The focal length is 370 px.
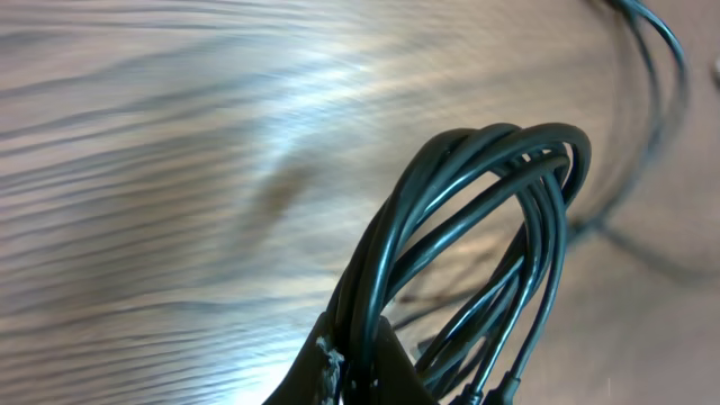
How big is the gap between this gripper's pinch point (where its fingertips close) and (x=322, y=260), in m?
0.106

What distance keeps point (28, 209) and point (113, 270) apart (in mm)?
41

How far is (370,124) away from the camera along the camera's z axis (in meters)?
0.198

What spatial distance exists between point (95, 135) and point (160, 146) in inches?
1.02

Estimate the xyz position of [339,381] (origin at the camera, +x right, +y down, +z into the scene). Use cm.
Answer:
(-0.5, 4.0, 8.1)

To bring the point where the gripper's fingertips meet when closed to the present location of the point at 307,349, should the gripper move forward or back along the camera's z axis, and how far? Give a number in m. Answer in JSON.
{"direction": "back", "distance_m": 0.023}

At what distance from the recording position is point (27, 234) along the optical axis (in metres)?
0.156

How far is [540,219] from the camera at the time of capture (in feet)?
0.414

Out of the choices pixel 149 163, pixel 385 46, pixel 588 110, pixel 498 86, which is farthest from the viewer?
pixel 588 110

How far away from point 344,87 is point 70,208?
5.47 inches

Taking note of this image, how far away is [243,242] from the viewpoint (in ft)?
0.605

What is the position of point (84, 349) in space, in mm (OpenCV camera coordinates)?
(-128, 68, 168)

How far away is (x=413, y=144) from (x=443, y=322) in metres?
0.112

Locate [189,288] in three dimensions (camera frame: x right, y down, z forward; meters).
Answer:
(-0.084, 0.042, 0.179)

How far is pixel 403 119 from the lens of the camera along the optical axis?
204 mm

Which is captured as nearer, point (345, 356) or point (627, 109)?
point (345, 356)

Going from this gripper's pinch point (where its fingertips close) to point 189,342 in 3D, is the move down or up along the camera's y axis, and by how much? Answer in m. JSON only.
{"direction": "down", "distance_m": 0.036}

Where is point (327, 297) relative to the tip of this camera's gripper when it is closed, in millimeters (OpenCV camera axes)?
(-17, 18, 107)

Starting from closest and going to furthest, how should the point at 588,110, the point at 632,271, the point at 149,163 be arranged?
the point at 149,163, the point at 588,110, the point at 632,271

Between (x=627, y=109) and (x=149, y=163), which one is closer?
(x=149, y=163)

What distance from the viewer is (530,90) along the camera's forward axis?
0.228 meters

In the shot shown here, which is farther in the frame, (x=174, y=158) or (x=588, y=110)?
(x=588, y=110)

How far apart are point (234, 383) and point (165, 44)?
0.559 ft

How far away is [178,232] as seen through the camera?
0.174m

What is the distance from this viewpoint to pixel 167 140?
0.168 meters

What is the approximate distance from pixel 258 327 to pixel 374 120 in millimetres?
126

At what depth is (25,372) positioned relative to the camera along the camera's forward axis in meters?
0.162
